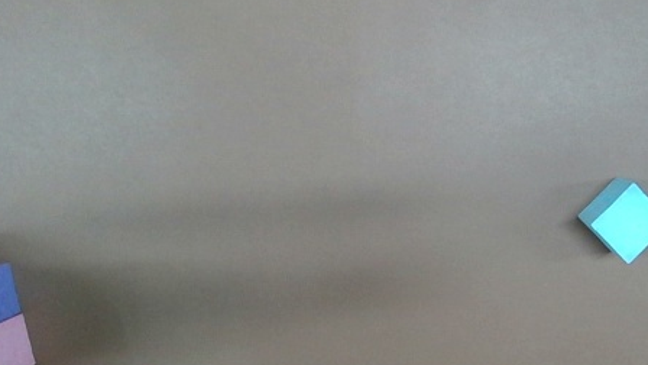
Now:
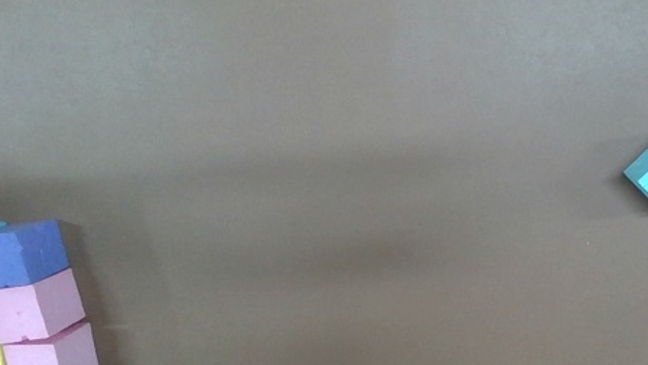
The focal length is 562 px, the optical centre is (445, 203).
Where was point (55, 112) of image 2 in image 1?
[15, 155]
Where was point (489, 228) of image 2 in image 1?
[450, 270]
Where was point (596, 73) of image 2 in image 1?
[550, 122]
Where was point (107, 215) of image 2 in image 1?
[65, 258]
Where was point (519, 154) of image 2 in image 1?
[479, 198]
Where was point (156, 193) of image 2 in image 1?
[117, 236]
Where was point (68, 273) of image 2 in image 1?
[19, 318]
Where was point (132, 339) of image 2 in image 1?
out of view
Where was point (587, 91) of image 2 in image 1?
[543, 140]
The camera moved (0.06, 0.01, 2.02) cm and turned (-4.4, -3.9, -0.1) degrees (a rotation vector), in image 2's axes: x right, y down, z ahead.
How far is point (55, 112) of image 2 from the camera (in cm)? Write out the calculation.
Same point in image 1: (15, 155)
Lens distortion: too large to triangulate
Depth by eye: about 61.0 cm
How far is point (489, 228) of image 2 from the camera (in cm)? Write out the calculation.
Same point in image 1: (450, 270)
Lens distortion: small
Corrected for the turn = (450, 270) rotated by (4.4, 3.9, 0.1) degrees = (488, 227)
Disparity in x = 488 - 489 = -1 px, too small to triangulate
Depth by eye: about 61.1 cm
